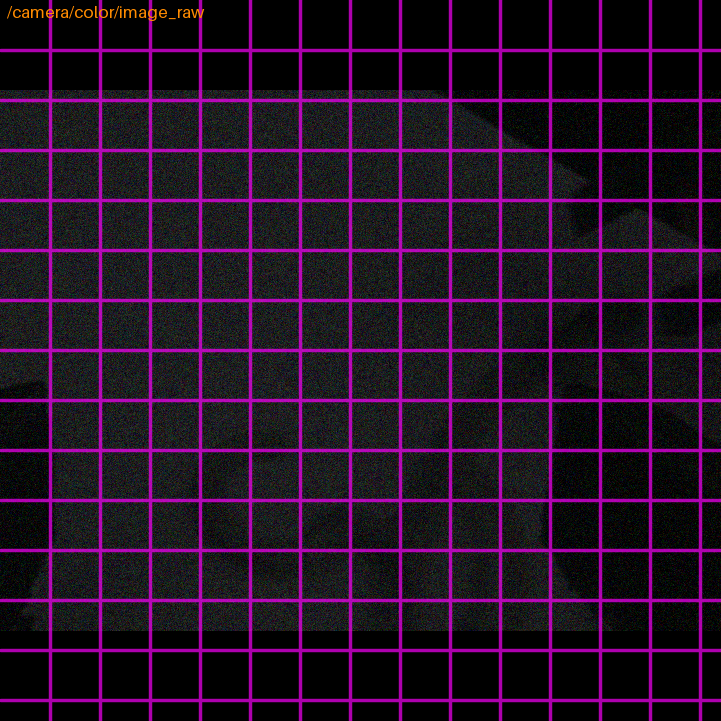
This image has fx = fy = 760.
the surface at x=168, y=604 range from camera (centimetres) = 26.0
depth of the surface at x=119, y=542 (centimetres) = 26.9
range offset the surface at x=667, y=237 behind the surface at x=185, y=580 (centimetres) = 29.6
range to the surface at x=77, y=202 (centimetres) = 38.3
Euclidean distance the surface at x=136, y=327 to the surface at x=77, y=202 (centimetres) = 9.2
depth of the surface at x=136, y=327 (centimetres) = 34.1
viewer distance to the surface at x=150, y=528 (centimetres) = 27.7
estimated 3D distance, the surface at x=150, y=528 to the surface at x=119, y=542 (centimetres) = 1.3
